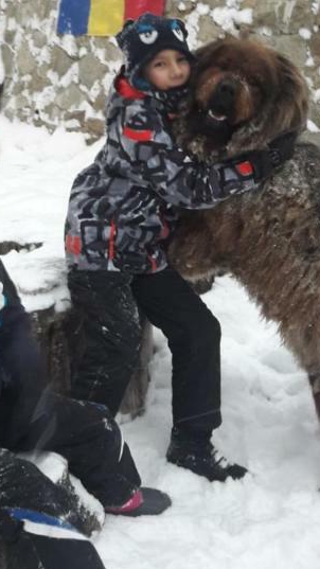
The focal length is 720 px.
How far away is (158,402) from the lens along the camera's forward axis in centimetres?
313

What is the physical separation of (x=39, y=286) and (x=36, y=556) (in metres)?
1.13

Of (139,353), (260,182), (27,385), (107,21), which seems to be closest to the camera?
(27,385)

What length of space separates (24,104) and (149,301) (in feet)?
14.8

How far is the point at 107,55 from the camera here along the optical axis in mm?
5901

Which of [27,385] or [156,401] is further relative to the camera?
[156,401]

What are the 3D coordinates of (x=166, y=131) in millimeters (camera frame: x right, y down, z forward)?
(23, -521, 2419)

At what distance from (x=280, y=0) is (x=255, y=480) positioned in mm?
3443

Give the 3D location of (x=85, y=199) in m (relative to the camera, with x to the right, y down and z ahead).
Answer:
(-0.27, -0.30, 2.56)

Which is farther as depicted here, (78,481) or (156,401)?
(156,401)

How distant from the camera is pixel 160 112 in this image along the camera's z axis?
96.0 inches

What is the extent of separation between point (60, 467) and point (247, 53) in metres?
1.43

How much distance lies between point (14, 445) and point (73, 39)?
4.83m

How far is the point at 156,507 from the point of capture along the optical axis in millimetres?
2434

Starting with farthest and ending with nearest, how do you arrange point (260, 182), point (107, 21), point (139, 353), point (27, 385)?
1. point (107, 21)
2. point (139, 353)
3. point (260, 182)
4. point (27, 385)

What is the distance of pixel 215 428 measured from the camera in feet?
9.22

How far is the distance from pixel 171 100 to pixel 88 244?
1.91ft

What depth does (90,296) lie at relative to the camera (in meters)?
2.56

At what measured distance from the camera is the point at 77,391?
2.60 metres

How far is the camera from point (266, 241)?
244cm

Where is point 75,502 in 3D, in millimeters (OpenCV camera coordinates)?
(-242, 627, 2120)

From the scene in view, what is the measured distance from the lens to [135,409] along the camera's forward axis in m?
3.05
